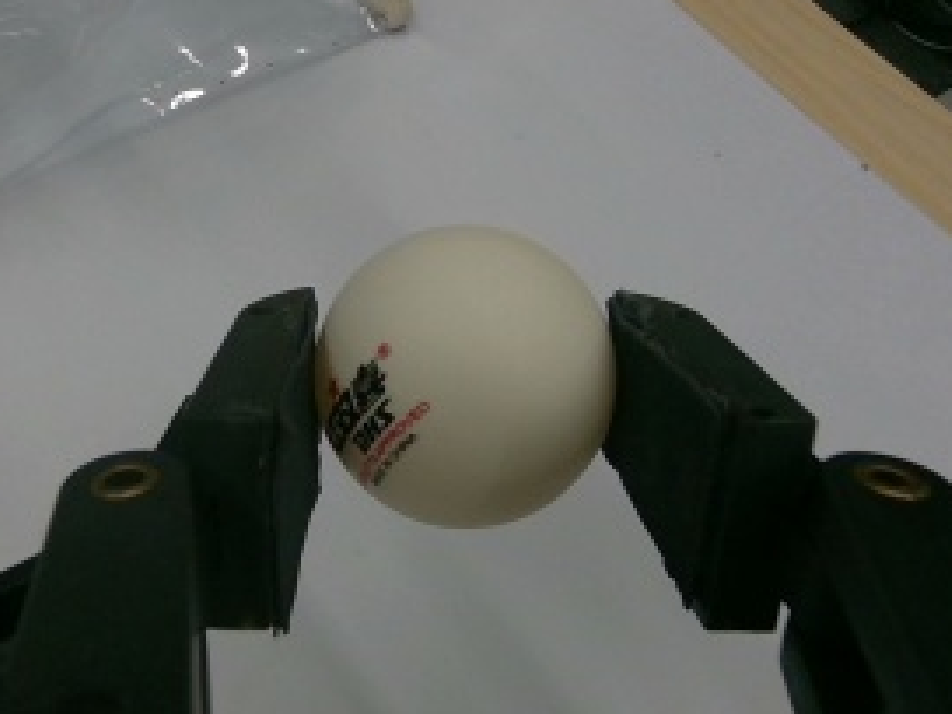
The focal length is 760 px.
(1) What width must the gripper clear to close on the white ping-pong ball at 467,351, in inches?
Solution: 1.3
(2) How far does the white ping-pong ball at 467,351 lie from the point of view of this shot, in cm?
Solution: 7.9
